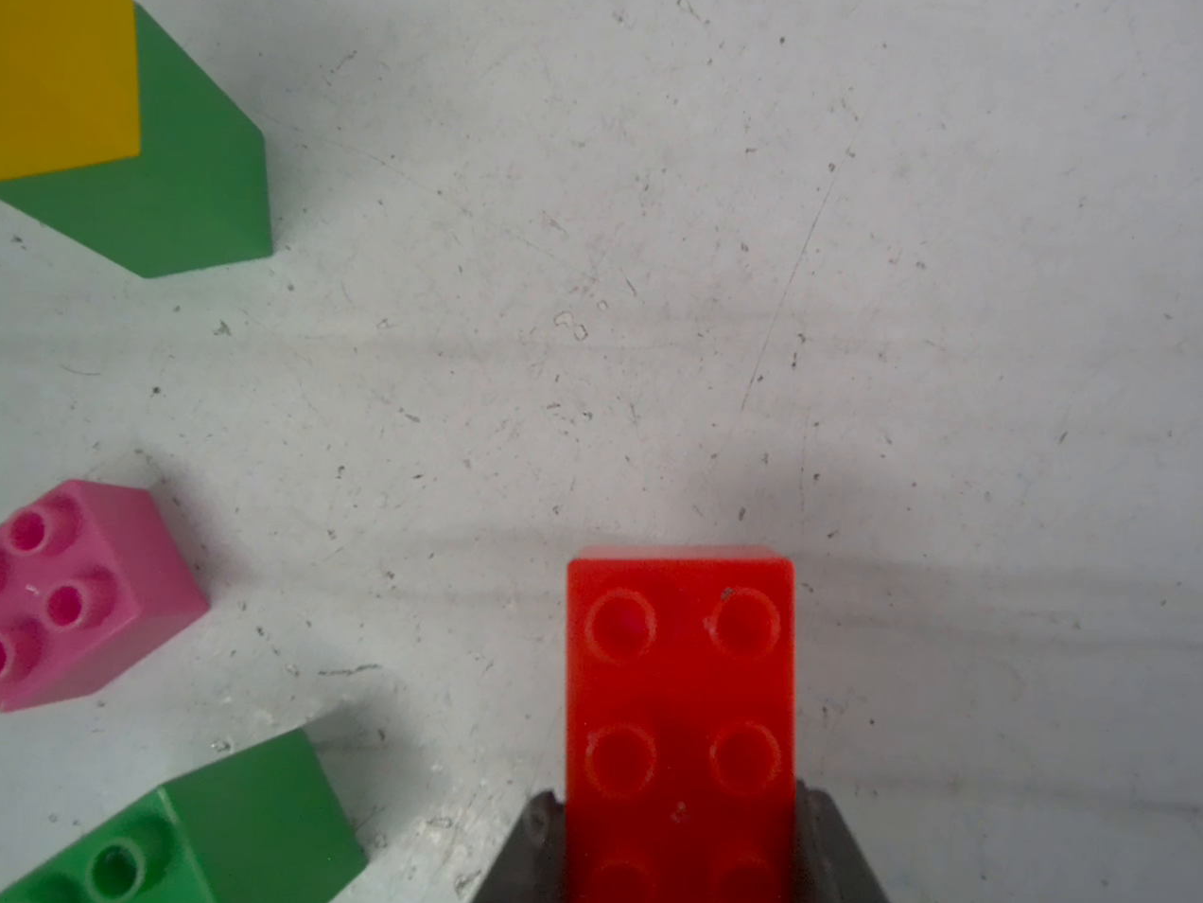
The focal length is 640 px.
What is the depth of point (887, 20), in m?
0.164
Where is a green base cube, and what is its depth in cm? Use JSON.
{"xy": [172, 208], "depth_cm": 13.2}
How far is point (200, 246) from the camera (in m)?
0.146
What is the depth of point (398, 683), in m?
0.140
